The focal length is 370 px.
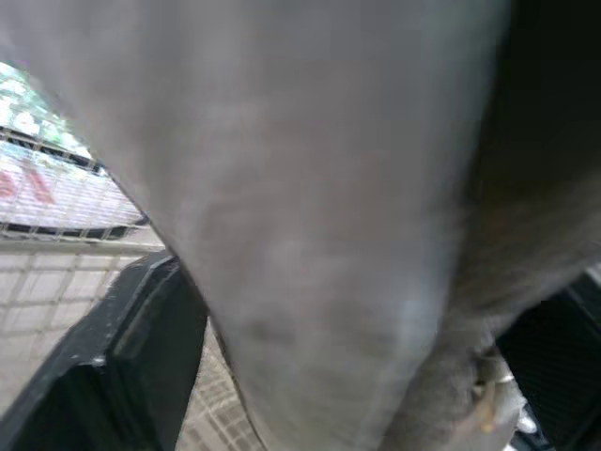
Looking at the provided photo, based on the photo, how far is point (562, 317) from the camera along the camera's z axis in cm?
6.5

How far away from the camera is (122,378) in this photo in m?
0.059

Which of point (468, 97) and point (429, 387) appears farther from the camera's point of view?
point (429, 387)

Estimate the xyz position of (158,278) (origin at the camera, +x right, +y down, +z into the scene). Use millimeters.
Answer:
(-27, 10, 70)

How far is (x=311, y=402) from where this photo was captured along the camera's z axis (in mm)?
77

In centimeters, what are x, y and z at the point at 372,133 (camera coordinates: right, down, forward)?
(1.0, -1.3, 5.1)

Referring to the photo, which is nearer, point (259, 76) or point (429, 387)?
point (259, 76)

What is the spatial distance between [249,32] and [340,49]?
0.48 inches

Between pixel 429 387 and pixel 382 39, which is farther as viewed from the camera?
pixel 429 387

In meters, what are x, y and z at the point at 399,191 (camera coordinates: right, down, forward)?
(0.014, -0.005, 0.055)

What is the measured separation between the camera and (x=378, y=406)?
73 millimetres

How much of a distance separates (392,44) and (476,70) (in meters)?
0.011

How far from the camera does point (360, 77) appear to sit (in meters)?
0.047

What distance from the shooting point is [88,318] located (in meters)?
0.063

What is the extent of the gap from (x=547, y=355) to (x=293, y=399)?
5.0cm

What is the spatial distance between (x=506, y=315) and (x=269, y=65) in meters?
0.061

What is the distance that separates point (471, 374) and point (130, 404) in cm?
6.9

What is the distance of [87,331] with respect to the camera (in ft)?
0.198

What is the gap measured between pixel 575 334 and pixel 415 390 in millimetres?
30

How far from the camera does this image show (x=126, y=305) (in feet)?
0.210

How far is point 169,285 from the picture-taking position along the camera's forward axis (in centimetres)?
7.0
